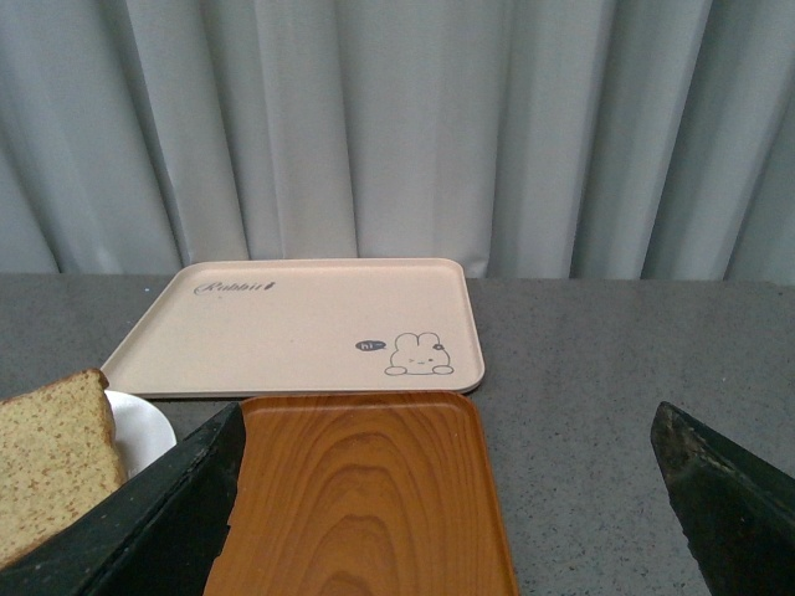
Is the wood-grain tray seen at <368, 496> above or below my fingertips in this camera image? In the camera image, the wood-grain tray seen at <368, 496> is below the fingertips.
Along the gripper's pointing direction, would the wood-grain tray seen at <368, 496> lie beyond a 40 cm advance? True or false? False.
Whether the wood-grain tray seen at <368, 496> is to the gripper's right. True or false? False.
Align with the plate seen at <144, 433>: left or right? Easy: left.
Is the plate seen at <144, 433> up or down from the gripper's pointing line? For pointing at the plate seen at <144, 433>, the required vertical shift in the end effector's frame is down.
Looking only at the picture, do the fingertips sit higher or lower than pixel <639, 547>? In the picture, the fingertips appear higher than pixel <639, 547>.
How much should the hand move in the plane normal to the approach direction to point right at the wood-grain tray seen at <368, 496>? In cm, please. The gripper should go 3.1 cm left and 23.7 cm down.
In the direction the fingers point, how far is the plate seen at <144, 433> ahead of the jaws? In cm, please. The plate seen at <144, 433>: 20.7 cm.
